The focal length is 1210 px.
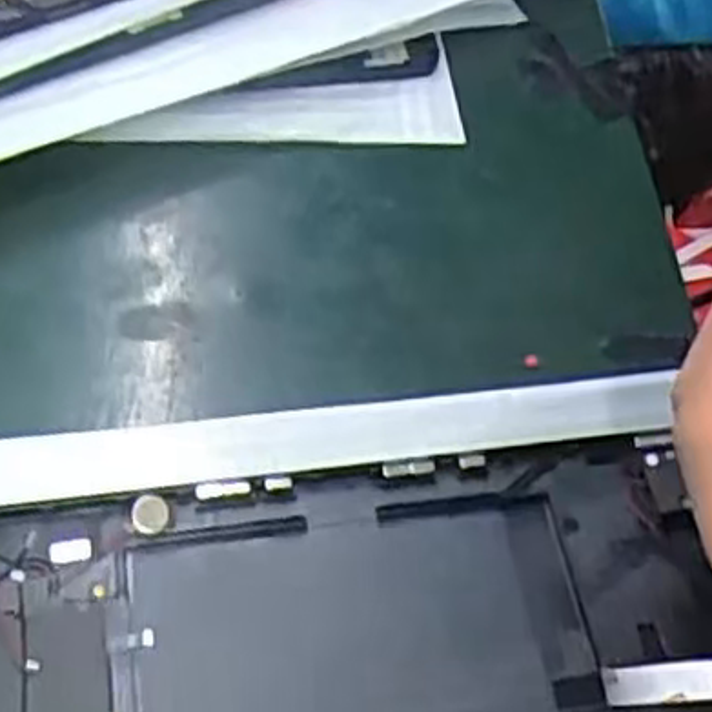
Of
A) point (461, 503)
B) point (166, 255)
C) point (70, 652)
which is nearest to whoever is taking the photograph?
point (70, 652)

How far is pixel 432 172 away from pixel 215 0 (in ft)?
0.296

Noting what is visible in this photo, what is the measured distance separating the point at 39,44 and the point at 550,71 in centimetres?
17.5

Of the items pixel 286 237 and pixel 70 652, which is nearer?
pixel 70 652

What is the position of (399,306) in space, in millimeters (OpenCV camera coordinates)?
(13, -15, 359)

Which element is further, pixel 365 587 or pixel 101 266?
pixel 101 266

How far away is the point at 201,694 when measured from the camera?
0.294m

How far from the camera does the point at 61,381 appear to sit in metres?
0.339

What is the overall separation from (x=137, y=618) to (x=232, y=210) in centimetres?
13.3

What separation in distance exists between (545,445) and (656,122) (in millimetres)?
393

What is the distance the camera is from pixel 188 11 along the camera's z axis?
38.5 centimetres

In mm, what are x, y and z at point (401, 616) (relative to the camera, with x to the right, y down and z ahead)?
(11, 65, 311)

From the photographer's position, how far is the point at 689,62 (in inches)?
25.88

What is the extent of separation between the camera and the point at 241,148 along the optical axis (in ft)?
1.267

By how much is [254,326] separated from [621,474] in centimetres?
11.2

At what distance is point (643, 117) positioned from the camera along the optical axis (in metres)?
0.671

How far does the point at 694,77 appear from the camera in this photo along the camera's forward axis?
2.165 feet

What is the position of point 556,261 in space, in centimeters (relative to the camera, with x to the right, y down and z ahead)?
(6.1, -2.9, 37.3)

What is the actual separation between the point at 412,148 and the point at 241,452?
12.8 centimetres

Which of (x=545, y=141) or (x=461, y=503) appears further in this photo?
(x=545, y=141)

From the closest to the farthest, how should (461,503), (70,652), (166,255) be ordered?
(70,652) < (461,503) < (166,255)

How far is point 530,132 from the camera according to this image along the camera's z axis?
40.9cm

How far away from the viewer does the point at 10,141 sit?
0.352m
